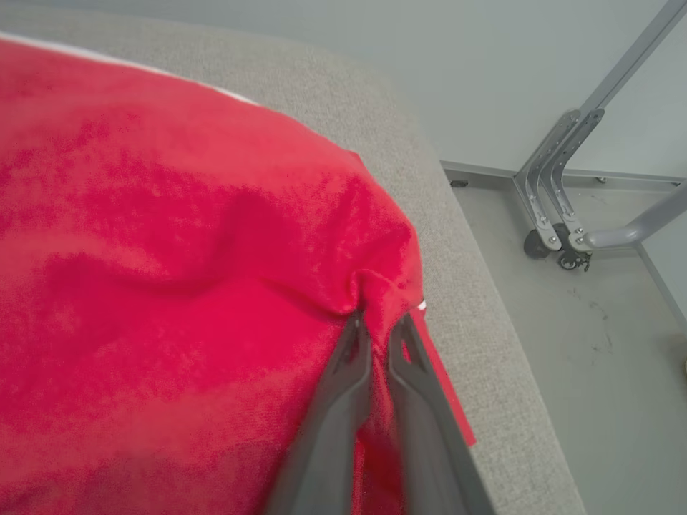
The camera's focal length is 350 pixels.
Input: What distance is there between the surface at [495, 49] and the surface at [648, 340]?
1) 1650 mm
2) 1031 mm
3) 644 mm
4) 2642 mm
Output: 3
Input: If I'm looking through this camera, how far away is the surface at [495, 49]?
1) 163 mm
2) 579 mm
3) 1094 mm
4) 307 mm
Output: 2
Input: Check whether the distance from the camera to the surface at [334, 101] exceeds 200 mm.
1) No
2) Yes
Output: 2
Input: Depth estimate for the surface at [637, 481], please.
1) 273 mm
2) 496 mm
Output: 2
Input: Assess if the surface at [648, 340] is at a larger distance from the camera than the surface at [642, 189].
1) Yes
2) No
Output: 2
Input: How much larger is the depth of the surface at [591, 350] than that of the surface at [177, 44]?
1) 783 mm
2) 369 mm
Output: 2
